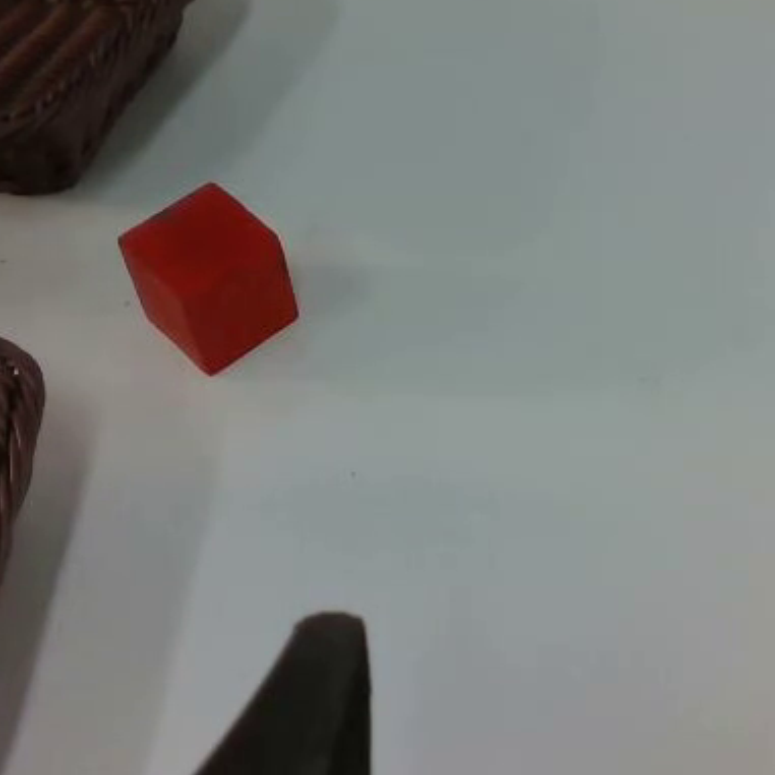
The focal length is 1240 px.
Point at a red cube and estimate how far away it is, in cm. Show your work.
Location: (210, 275)
Opposite edges: (167, 209), (257, 344)
Span in the image = √((257 − 167)² + (344 − 209)²) = 162 px
True span ≈ 6.6 cm
Distance = focal length × true span ÷ span in the image = 1240 × 6.6 ÷ 162 = 50.5 cm
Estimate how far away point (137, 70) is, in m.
0.598
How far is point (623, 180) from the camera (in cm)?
56.7
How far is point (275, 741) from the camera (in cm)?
8.8
